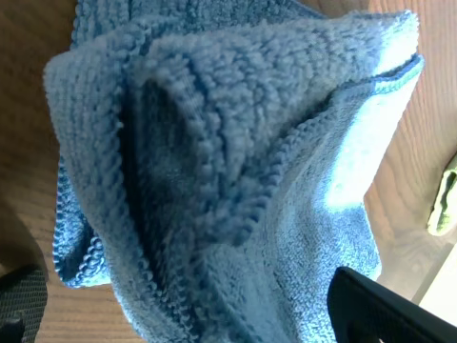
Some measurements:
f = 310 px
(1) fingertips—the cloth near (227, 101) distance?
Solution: 2.5 inches.
